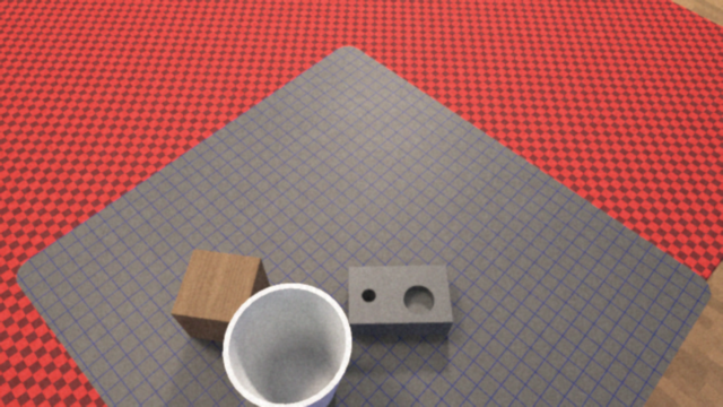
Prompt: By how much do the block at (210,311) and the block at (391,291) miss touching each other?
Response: 7 cm.

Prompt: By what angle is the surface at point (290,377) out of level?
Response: 0°.

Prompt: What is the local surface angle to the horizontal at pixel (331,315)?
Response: 82°.

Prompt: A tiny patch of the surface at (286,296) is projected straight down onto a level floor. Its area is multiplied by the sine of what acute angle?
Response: 7°.

